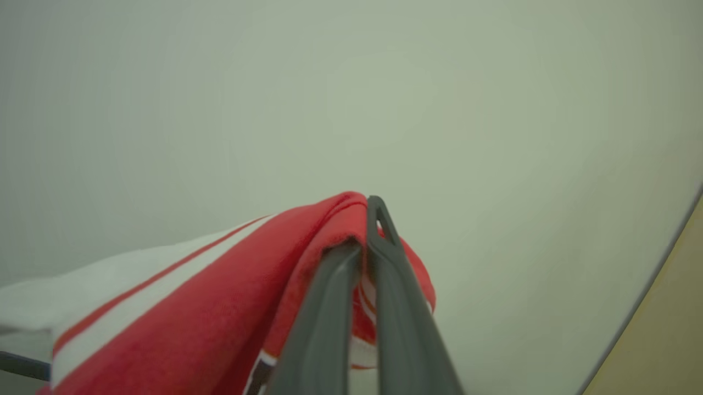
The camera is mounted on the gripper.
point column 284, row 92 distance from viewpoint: 19.5 in
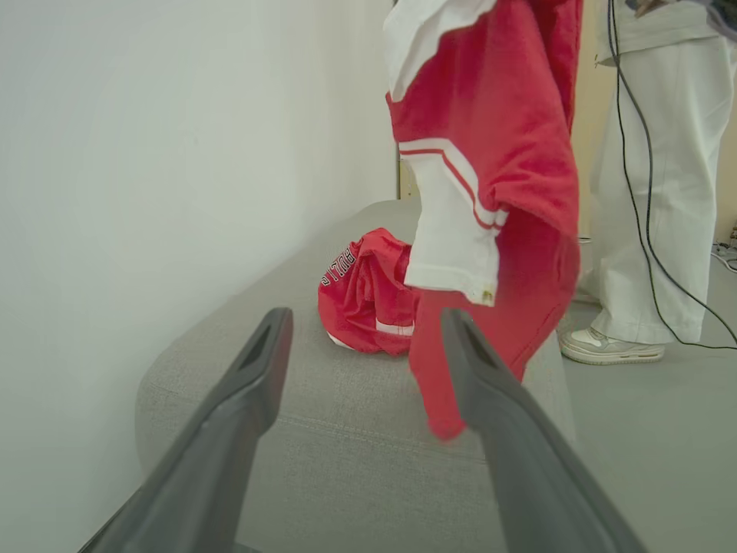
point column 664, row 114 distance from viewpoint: 29.3 in
